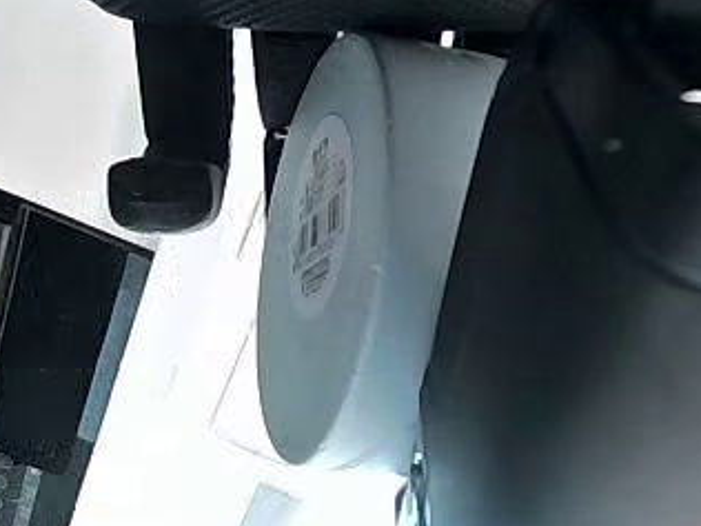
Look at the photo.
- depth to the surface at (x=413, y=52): 3 in.
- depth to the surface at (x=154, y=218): 5 in.
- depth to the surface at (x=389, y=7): 3 in.
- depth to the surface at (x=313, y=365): 3 in.
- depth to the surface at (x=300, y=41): 5 in.
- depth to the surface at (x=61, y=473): 22 in.
